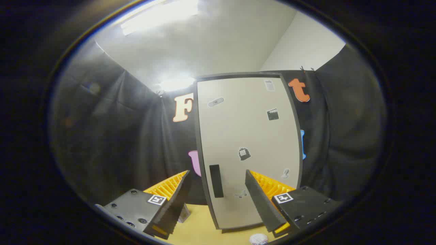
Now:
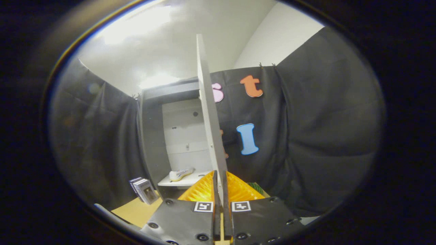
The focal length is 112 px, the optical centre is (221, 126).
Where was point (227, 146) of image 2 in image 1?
hidden
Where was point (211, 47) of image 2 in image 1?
[243, 46]
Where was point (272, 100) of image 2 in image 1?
[318, 106]
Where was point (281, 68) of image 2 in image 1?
[321, 74]
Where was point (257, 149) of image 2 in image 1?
[304, 156]
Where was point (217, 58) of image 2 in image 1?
[249, 58]
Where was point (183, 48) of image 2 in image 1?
[215, 46]
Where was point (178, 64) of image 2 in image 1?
[209, 62]
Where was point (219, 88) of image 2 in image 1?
hidden
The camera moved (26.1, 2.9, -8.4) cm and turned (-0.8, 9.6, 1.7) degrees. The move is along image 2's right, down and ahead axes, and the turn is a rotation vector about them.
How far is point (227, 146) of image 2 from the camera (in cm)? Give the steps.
In image 1: hidden, so can't triangulate
Estimated depth ≈ 100.4 cm
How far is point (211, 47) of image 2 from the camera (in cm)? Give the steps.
In image 1: (243, 46)
Lens distortion: too large to triangulate
Estimated depth ≈ 135.9 cm
